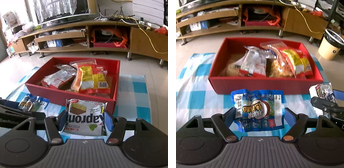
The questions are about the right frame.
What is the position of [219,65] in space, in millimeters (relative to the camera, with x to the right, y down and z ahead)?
(-108, -50, 239)

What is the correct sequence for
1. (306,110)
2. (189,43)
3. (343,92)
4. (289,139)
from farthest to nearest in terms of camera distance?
(189,43) → (306,110) → (343,92) → (289,139)

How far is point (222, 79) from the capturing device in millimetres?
190

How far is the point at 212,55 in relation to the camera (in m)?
0.330

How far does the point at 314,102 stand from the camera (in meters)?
0.144

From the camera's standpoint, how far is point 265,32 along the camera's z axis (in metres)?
0.959

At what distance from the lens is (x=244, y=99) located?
5.38 inches

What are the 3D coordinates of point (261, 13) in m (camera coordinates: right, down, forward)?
(0.011, -0.660, 0.726)

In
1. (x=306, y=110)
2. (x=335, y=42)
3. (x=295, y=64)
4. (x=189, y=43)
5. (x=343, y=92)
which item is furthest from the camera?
(x=189, y=43)

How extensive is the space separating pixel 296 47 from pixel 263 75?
0.705 feet

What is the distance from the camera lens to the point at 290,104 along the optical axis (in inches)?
9.71

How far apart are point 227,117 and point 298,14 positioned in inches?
35.26

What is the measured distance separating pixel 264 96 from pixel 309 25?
903mm

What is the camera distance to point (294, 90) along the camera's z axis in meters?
0.244

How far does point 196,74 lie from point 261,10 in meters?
0.805

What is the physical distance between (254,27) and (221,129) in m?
0.904

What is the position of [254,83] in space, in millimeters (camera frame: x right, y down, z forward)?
(-11, -2, 208)

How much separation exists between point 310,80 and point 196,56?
41.4 cm

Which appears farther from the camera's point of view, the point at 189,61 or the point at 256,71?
the point at 189,61

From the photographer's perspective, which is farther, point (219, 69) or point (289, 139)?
point (219, 69)

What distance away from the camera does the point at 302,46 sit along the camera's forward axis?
31.1cm

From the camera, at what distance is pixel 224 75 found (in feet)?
0.783

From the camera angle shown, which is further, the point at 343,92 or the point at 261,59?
the point at 261,59
